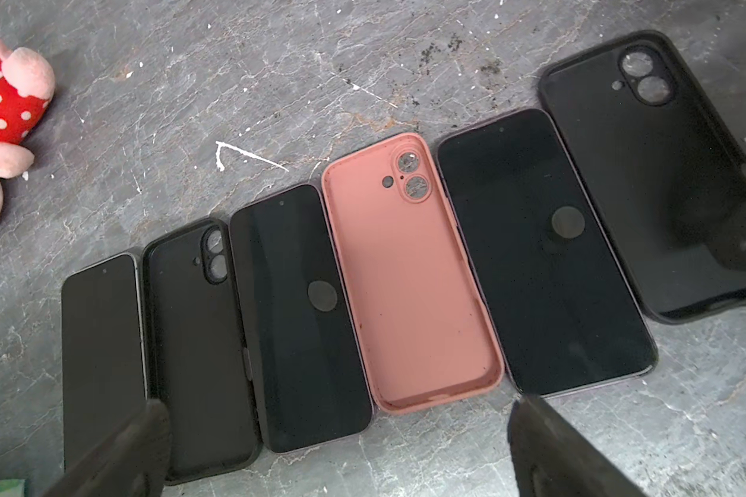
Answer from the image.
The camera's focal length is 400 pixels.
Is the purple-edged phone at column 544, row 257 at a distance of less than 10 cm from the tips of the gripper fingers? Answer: No
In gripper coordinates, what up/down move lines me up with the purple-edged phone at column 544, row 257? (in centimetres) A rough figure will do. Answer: For the arm to point straight at the purple-edged phone at column 544, row 257, its up/down shift in the tool frame is 4 cm down.
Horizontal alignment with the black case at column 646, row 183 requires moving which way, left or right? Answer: To bring the tool in line with the black case at column 646, row 183, nudge it right.
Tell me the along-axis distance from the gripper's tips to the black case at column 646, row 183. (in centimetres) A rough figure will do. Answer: To be level with the black case at column 646, row 183, the gripper must still advance 14 cm.
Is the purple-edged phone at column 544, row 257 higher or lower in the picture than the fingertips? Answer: In the picture, the purple-edged phone at column 544, row 257 appears higher than the fingertips.
